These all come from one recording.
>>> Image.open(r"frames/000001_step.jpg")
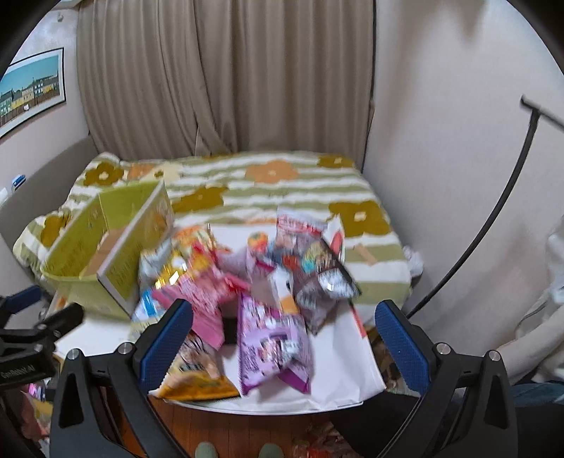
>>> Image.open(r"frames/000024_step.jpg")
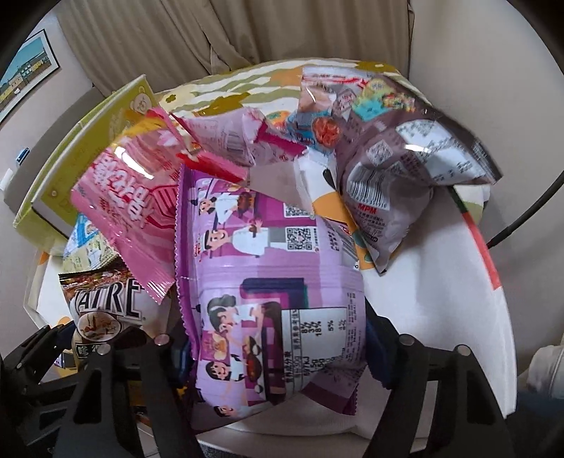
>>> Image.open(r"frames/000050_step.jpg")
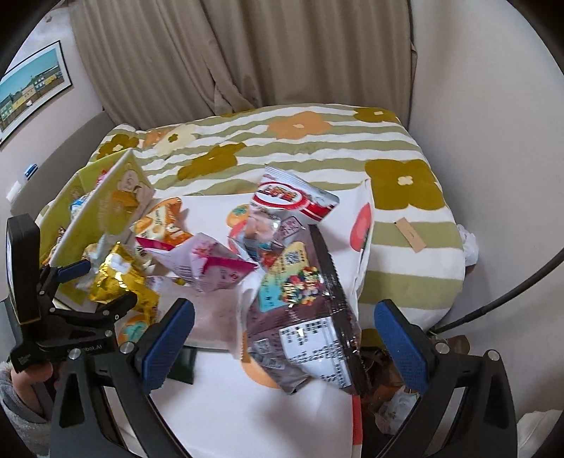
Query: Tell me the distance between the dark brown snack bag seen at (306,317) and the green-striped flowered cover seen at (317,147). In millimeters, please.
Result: 742 millimetres.
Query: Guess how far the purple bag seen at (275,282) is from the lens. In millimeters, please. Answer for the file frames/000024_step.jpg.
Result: 70 millimetres.
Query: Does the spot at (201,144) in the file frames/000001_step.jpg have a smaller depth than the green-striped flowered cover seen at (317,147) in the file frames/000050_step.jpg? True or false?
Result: False.
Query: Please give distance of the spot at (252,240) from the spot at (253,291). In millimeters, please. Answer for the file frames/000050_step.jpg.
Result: 60 millimetres.
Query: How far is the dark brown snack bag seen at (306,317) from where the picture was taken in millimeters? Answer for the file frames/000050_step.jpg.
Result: 120 millimetres.
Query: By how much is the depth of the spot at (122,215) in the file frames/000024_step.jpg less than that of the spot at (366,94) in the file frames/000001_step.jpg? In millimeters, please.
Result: 957 millimetres.
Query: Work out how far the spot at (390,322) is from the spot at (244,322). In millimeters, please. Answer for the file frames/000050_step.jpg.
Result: 163 millimetres.
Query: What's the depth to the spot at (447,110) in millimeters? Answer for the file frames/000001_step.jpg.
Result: 501 millimetres.
